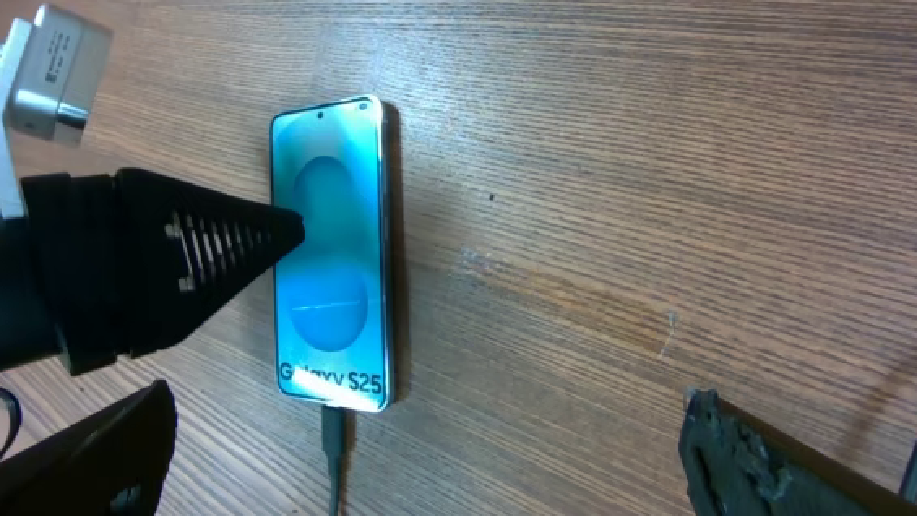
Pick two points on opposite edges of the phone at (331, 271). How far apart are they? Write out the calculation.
True span ≈ 14.2 cm
Opposite edges: (326, 103), (335, 404)
Span in the image = √((335 - 326)² + (404 - 103)²) = 301 px
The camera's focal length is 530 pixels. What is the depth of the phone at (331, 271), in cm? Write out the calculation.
Depth = focal length · true span / span in the image = 530 · 14.2 / 301 = 25.0 cm
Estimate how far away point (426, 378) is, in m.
0.235
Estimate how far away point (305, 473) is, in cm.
26.7
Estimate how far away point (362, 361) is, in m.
0.239
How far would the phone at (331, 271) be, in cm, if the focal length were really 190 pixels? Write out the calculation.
Depth = focal length · true span / span in the image = 190 · 14.2 / 301 = 9.0 cm
